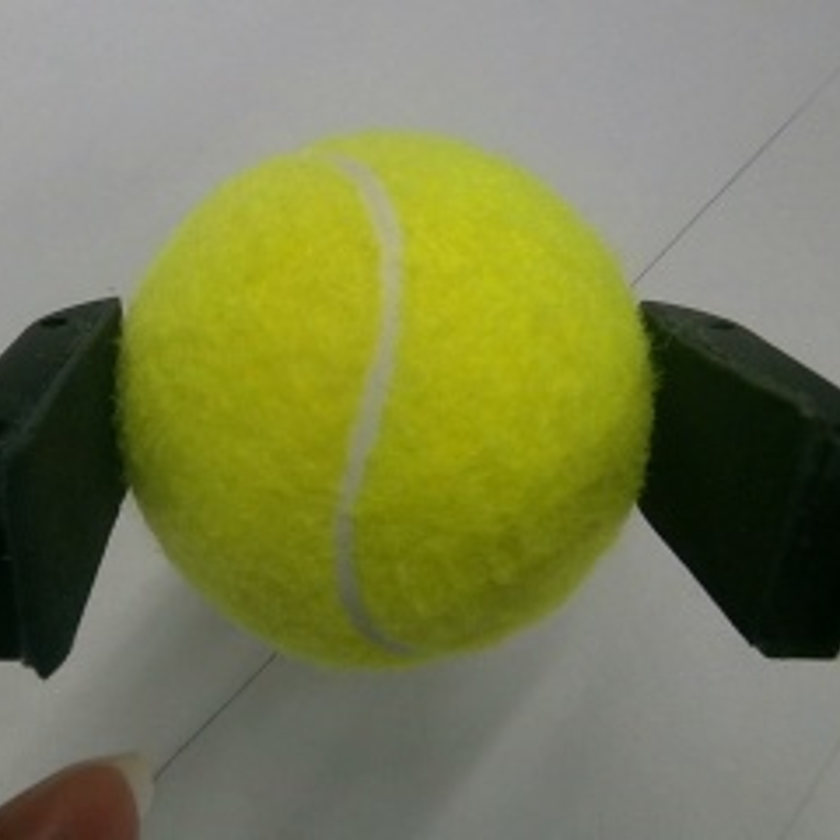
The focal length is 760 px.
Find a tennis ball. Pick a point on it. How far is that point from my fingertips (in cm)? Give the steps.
Where the fingertips would meet: pixel (362, 387), depth ≈ 10.8 cm
Tennis ball: pixel (386, 379), depth ≈ 7.5 cm
Forward = object depth − fingertip depth = 7.5 − 10.8 = -3.3 cm
Right of the fingertips ≈ 0.1 cm
Down from the fingertips ≈ 0.1 cm
Straight-line distance = √(forward² + right² + down²) = √((-3.3)² + 0.1² + 0.1²) = 3.3 cm
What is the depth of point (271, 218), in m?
0.082
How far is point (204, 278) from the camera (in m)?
0.084
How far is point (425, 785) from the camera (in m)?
0.142
